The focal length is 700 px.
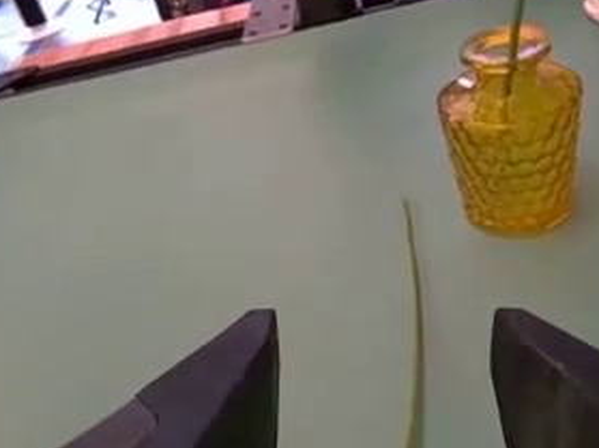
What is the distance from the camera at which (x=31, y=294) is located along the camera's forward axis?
1.450ft

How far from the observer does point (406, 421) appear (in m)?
0.296

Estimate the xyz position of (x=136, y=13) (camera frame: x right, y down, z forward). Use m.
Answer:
(-0.799, -1.034, 3.437)

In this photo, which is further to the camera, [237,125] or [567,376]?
[237,125]

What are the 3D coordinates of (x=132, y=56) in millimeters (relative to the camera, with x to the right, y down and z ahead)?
(-173, -174, 726)

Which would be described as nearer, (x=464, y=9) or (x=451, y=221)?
(x=451, y=221)

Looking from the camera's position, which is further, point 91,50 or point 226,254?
point 91,50

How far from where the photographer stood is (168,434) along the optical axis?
0.067 metres

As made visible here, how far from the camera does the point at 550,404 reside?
8.2 cm

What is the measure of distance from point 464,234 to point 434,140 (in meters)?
0.104

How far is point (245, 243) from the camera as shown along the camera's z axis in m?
0.430

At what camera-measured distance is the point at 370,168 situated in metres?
0.462

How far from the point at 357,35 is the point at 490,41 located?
296 millimetres

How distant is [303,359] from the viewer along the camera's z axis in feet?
1.117

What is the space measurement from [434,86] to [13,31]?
12.366 feet

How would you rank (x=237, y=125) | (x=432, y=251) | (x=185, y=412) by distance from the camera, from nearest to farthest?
(x=185, y=412) < (x=432, y=251) < (x=237, y=125)

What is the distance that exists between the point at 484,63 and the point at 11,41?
379.9cm

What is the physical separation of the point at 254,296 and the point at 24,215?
232mm

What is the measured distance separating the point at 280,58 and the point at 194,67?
0.290 feet

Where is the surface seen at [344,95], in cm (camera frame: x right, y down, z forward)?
(3.6, -10.2, 55.0)

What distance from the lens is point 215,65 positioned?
658 mm

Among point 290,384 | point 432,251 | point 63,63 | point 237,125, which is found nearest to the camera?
point 290,384

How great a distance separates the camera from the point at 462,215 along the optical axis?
1.311 ft
